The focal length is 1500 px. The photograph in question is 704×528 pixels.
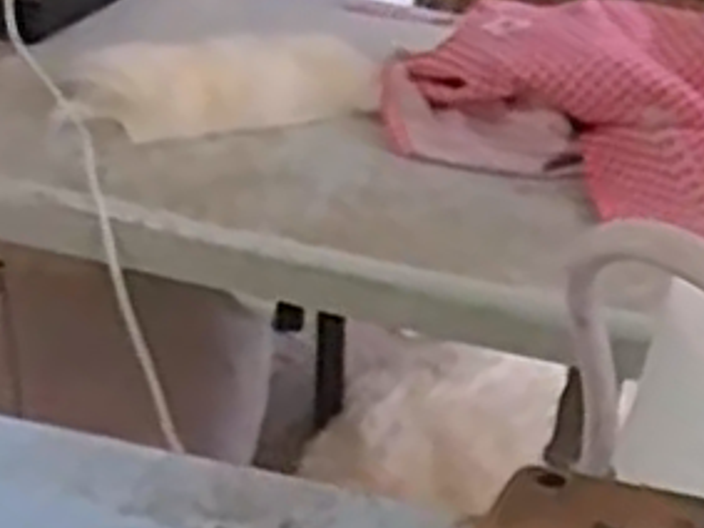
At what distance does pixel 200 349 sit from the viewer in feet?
4.702

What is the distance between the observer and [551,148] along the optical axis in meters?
1.054

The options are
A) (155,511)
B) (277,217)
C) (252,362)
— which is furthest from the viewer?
(252,362)

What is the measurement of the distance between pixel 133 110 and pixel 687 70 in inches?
15.39

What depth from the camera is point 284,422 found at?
2138 millimetres

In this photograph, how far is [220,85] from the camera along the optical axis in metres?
1.061

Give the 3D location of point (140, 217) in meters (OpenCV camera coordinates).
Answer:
(-0.132, -0.029, 0.953)

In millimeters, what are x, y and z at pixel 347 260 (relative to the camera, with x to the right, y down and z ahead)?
(-3, -2, 922)

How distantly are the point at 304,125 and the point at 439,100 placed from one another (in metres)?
0.113

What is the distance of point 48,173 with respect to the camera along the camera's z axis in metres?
0.985

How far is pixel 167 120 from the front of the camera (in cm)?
104.6

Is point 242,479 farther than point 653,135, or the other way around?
point 653,135

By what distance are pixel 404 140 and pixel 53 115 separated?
243mm

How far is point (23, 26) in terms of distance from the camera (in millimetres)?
1129

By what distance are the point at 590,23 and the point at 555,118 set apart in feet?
0.271

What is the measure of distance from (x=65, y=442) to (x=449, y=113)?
46.8 cm

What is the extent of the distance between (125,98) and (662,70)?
1.233ft

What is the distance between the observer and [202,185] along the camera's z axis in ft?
3.267

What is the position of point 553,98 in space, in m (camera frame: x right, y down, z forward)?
(0.142, -0.117, 1.048)

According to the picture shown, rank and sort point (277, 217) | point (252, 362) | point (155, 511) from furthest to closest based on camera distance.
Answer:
point (252, 362) > point (277, 217) > point (155, 511)

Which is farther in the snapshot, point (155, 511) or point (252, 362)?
point (252, 362)

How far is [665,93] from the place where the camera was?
101.2cm

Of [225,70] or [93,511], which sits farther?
[225,70]
